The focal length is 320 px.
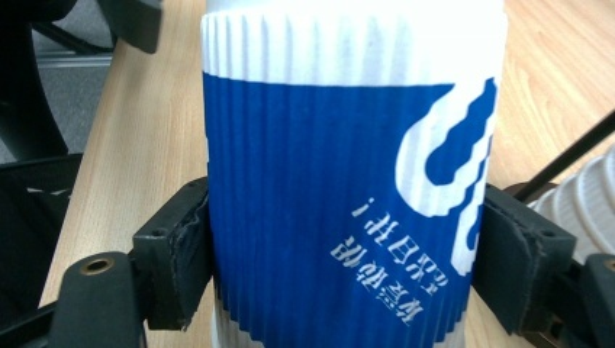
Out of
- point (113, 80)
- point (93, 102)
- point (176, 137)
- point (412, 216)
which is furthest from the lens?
point (93, 102)

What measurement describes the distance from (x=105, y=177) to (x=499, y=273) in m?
0.21

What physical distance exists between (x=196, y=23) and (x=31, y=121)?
0.25m

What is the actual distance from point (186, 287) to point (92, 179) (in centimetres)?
16.3

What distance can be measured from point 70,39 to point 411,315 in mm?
1411

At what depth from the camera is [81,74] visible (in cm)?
109.3

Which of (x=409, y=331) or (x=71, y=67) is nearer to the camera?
(x=409, y=331)

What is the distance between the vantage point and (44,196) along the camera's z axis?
256 millimetres

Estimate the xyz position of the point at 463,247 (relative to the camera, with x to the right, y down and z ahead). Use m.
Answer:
(0.031, 0.015, 0.063)

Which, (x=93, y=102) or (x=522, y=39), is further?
(x=93, y=102)

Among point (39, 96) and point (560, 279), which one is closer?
point (560, 279)

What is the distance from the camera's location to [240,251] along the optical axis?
6.4 centimetres

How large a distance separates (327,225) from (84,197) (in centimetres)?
18.7

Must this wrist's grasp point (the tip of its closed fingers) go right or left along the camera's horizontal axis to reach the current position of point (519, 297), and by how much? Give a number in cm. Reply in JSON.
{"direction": "right", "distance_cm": 3.7}

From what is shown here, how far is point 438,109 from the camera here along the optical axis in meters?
0.05

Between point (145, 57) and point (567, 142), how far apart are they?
34.4 cm

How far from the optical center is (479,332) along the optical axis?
0.16m

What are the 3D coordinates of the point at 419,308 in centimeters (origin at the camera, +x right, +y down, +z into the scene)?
(2.2, 2.6, 6.1)

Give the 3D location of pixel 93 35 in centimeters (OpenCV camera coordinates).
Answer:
(-79.1, -51.3, 116.0)

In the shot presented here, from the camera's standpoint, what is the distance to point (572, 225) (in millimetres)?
139

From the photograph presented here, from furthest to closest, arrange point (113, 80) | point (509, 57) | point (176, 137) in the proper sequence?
point (509, 57) → point (113, 80) → point (176, 137)

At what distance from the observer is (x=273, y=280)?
0.06m

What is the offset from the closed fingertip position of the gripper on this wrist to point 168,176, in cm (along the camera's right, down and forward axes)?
(-9.5, -0.5, 8.5)

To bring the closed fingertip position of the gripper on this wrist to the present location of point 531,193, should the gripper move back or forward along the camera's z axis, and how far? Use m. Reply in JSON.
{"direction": "forward", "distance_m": 0.050}

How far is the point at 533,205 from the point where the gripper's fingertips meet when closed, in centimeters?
12.8

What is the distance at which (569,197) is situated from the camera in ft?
0.47

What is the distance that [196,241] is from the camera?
72 mm
